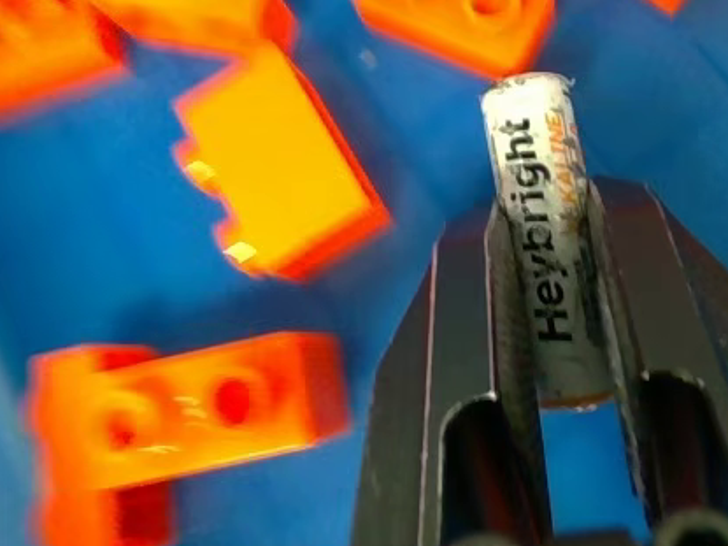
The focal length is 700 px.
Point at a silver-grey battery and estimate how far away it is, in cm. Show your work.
Position in the image: (530, 116)
Opposite edges: (522, 76), (582, 406)
Size in the image = sqrt((582 - 522)^2 + (406 - 76)^2) = 335 px
Actual size: about 4.7 cm
Distance from the camera = focal length * actual size / size in the image = 700 * 4.7 / 335 = 9.8 cm
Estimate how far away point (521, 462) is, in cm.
6.7
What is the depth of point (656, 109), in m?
0.119
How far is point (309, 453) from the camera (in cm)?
11.2
